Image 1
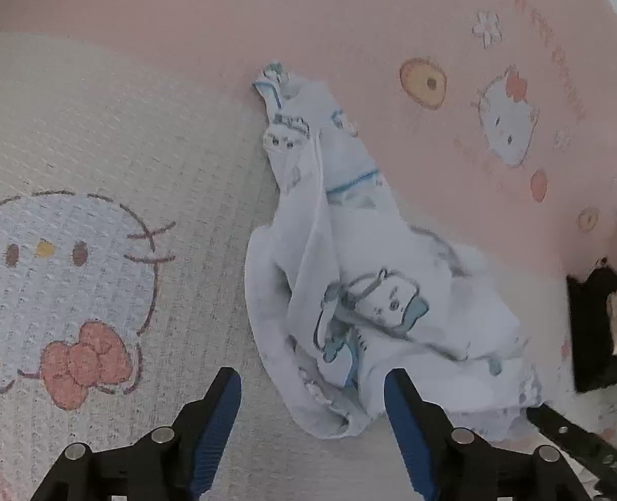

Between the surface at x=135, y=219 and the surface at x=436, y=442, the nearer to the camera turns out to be the surface at x=436, y=442.
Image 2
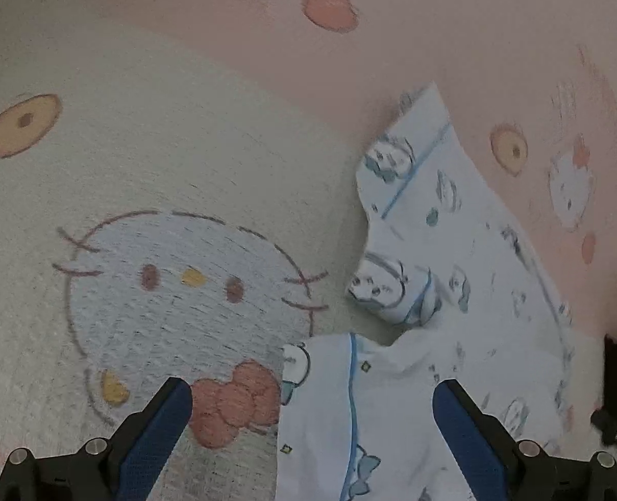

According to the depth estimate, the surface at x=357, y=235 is 8.4 inches from the camera.
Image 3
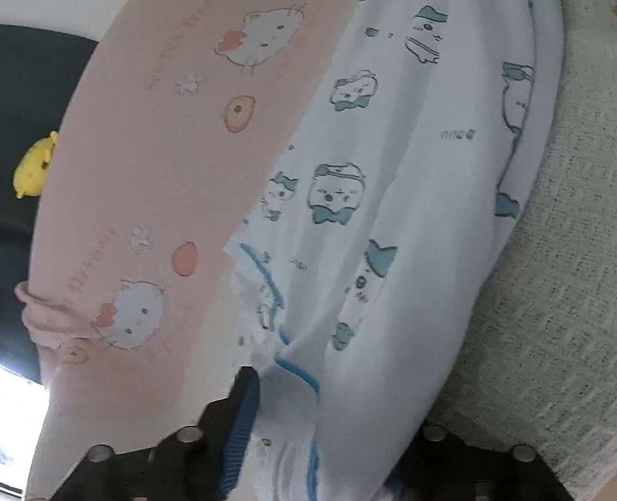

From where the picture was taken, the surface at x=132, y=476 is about 2.0 inches away.
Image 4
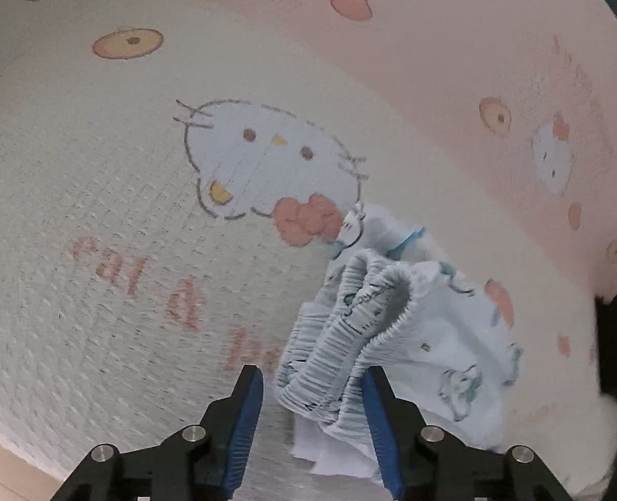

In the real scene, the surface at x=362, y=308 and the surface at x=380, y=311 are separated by 0.3 inches, point to point.
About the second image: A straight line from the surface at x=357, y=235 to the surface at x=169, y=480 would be 7.4 inches long.
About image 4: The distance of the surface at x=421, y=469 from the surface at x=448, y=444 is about 0.4 inches.
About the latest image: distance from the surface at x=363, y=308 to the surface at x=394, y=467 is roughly 2.4 inches
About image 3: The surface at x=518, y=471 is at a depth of 1.7 inches.
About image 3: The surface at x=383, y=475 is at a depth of 2.5 inches.
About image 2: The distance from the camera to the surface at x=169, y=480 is 4.4 inches.
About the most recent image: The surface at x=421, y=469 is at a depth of 2.3 inches.
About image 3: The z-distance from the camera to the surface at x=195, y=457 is 2.4 inches.
